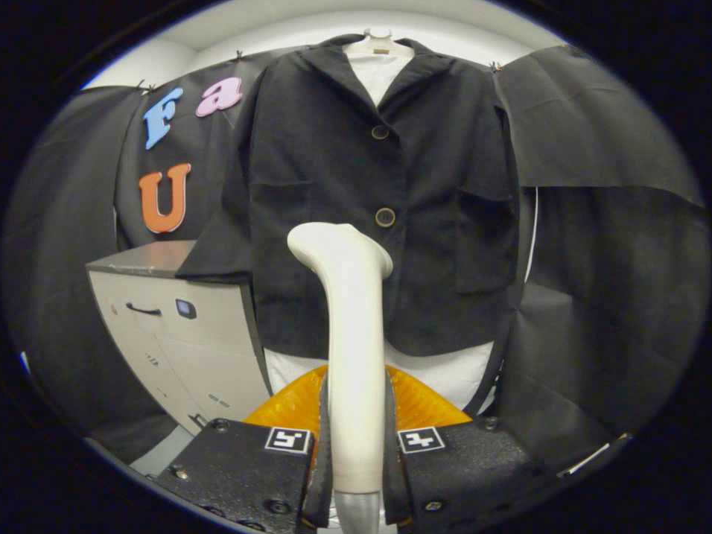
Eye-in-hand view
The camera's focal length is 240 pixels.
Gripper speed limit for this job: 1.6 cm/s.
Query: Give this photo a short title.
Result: Gripper before a hanging jacket
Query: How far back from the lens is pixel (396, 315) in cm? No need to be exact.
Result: 30 cm
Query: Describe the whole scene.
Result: A black jacket with two buttons hangs in front of dark fabric, with a pale grey cabinet to its left and three colourful letters above the cabinet. In the foreground, a gripper with black-and-white square markers holds a cream-coloured object with a long handle.
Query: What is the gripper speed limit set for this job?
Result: The gripper speed limit is 1.6 cm/s.
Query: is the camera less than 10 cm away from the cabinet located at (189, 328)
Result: Nope
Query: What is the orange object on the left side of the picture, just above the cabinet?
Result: It is an orange letter U.
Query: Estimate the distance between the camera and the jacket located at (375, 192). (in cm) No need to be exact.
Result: 27 cm
